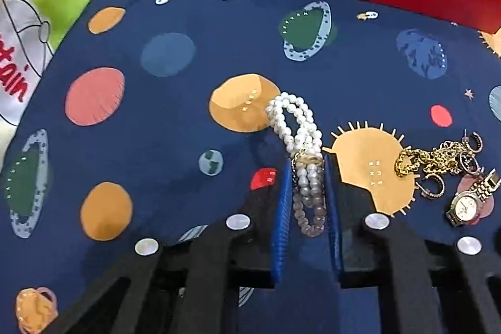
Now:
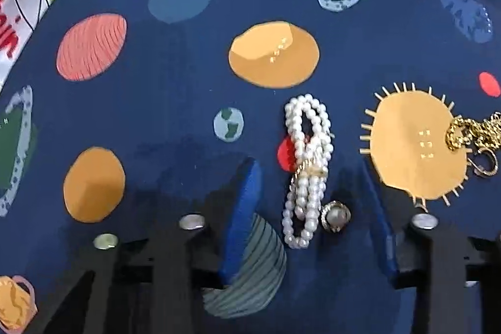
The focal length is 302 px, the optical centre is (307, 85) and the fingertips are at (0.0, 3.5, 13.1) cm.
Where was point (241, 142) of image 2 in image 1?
[222, 177]
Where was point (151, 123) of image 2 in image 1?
[149, 162]
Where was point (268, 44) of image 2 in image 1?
[241, 95]
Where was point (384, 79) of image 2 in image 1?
[340, 119]
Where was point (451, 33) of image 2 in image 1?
[405, 72]
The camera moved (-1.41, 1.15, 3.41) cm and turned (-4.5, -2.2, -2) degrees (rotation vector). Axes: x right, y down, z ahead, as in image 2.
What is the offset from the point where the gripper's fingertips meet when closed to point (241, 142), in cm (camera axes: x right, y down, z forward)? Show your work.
Match in image 1: (222, 177)
Lens distortion: small
Corrected for the turn = (222, 177) rotated by (4.5, 2.2, 2) degrees = (233, 148)
Disparity in x = 233 - 241 = -8 px, too small to triangulate
Depth by eye ~ 13.0 cm
Right of the camera = (x - centre x) * depth / focal length = (241 - 307) * 13.0 / 302 = -2.8 cm
Down from the camera = (y - centre y) * depth / focal length = (142 - 85) * 13.0 / 302 = 2.5 cm
From the fingertips = (right, down, depth) - fingertips = (-2.8, 2.5, 13.0) - (0.0, 3.5, 13.1) = (-2.8, -1.0, -0.1) cm
Would the fingertips close on that exact spot? maybe
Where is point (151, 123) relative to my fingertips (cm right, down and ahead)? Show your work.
Match in image 1: (149, 162)
Lens distortion: too large to triangulate
Depth by eye ~ 12.5 cm
Right of the camera ~ -7.2 cm
Down from the camera ~ 1.8 cm
From the fingertips = (right, down, depth) - fingertips = (-7.2, 1.8, 12.5) - (0.0, 3.5, 13.1) = (-7.2, -1.7, -0.6) cm
Would the fingertips close on that exact spot? no
